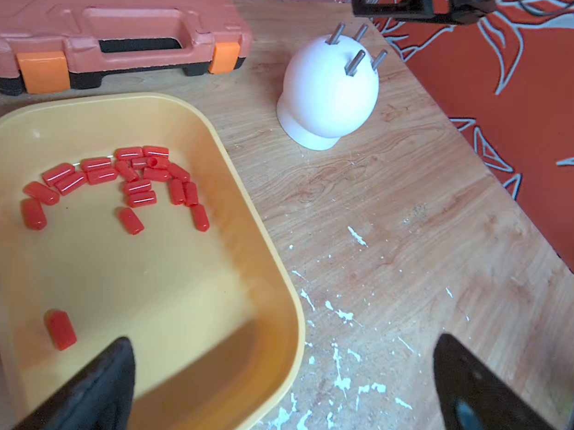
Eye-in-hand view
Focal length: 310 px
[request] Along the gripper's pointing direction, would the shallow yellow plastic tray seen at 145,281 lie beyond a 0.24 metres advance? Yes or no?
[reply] No
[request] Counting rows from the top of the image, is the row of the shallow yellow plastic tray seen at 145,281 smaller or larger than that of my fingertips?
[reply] Smaller
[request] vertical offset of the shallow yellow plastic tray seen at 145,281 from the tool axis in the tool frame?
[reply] Down 0.102 metres
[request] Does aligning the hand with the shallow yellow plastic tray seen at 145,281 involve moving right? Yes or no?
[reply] No
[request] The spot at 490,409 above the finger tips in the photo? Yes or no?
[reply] No
